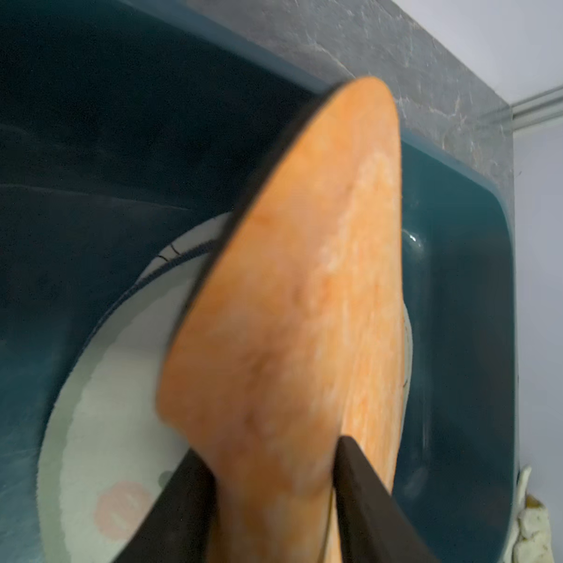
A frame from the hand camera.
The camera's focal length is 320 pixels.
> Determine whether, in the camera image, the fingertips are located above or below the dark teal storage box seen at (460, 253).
below
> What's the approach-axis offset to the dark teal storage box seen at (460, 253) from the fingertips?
about 16.9 cm
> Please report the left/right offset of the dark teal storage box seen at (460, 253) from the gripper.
right 15.6 cm
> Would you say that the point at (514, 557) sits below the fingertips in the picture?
yes
